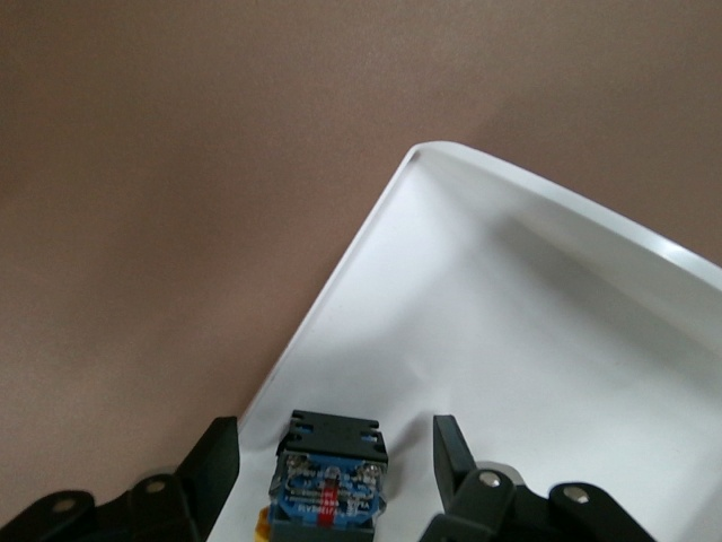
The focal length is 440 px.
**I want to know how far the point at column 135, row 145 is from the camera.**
220 mm

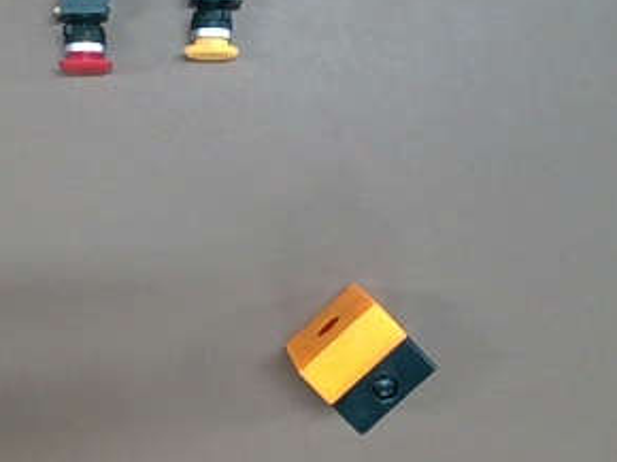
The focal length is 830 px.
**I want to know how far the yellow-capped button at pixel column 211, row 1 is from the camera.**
581 mm

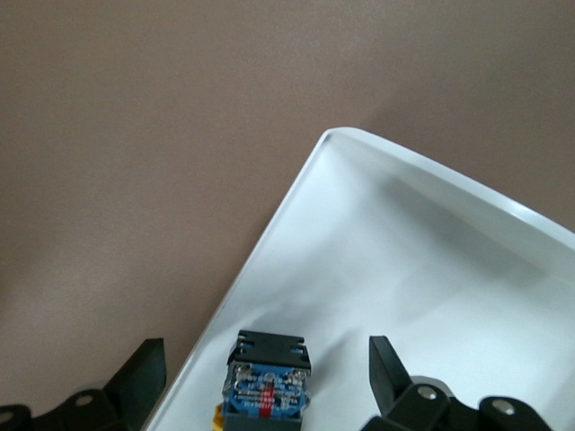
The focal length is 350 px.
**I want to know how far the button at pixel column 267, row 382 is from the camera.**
143 mm

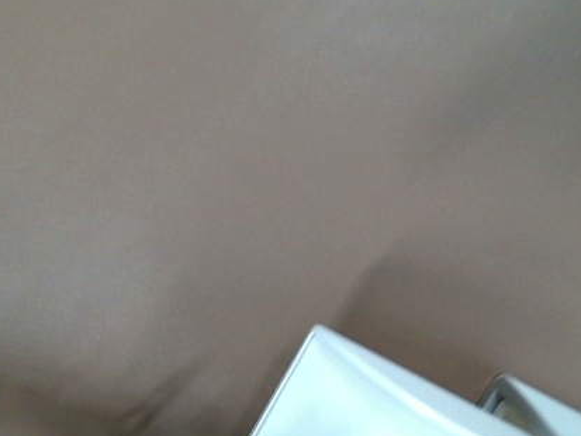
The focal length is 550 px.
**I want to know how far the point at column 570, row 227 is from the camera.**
396 mm

